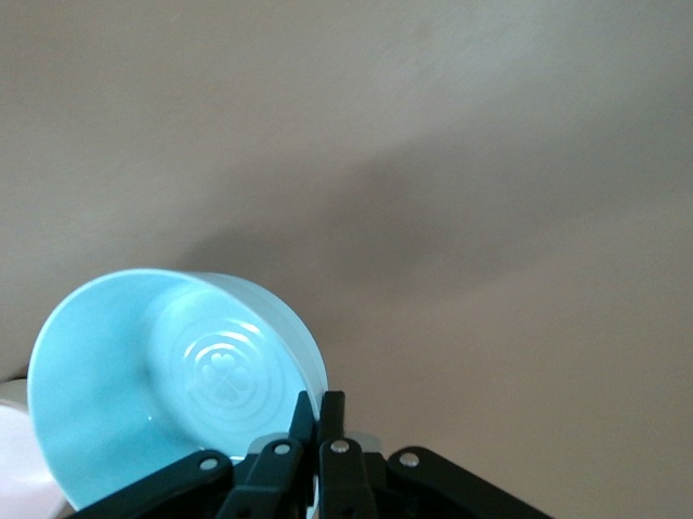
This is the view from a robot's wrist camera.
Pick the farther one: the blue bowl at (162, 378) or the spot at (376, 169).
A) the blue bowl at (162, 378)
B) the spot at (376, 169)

B) the spot at (376, 169)

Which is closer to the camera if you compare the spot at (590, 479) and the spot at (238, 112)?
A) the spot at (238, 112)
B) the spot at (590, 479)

A) the spot at (238, 112)

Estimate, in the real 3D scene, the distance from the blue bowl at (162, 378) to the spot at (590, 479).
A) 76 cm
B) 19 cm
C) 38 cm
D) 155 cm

C) 38 cm

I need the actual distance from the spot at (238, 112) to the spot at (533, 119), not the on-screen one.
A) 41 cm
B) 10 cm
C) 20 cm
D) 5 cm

C) 20 cm

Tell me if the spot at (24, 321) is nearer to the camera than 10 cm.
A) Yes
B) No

B) No

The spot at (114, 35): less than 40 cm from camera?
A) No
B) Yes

B) Yes

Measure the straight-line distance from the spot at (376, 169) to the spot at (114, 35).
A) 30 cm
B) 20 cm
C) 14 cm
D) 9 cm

B) 20 cm

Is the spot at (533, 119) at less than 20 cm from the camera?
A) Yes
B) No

B) No

